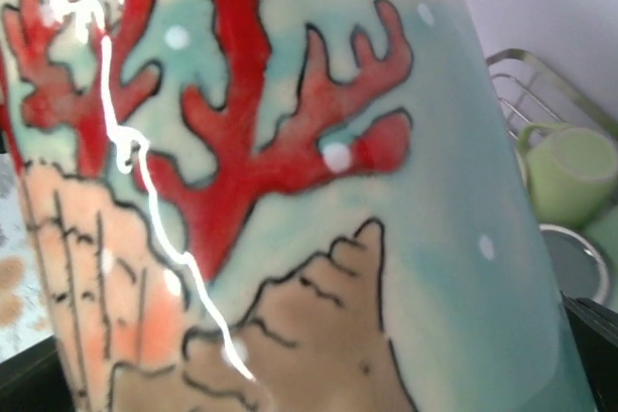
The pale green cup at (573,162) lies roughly 0.322 metres from the fingertips.
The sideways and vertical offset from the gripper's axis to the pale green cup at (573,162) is 0.183 metres to the right and 0.071 metres down.
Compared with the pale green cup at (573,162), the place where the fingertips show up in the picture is lower.
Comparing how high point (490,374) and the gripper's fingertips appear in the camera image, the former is lower.
